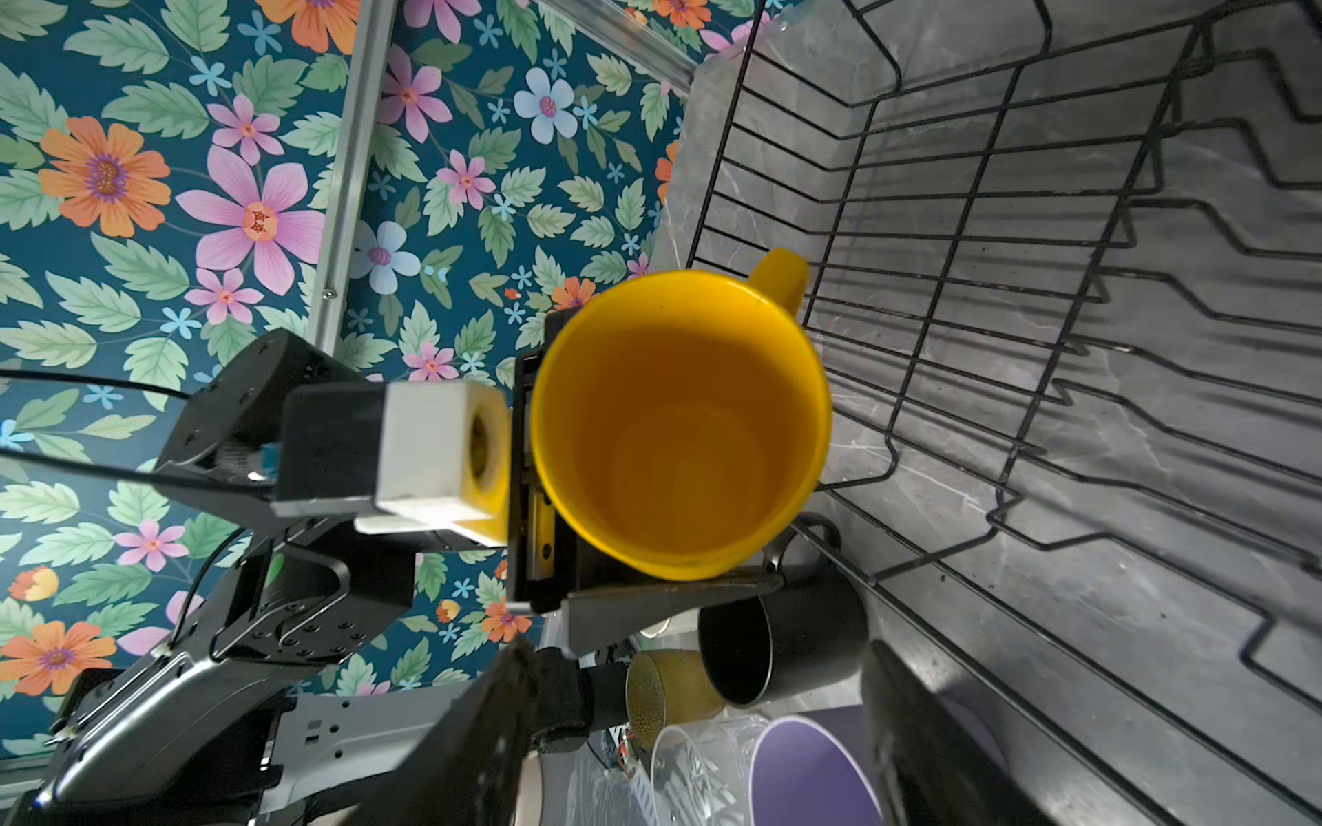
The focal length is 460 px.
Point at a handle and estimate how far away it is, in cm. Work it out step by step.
Pixel: (778, 279)
Edges: (761, 261), (804, 292)
Apparent size = sqrt((804 - 761)^2 + (292 - 261)^2) = 53 px
Physical size ≈ 1.8 cm
Distance from the camera = focal length * physical size / apparent size = 460 * 1.8 / 53 = 15.6 cm
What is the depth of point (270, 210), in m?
0.544
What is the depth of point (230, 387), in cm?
18.8
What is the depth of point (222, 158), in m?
0.515
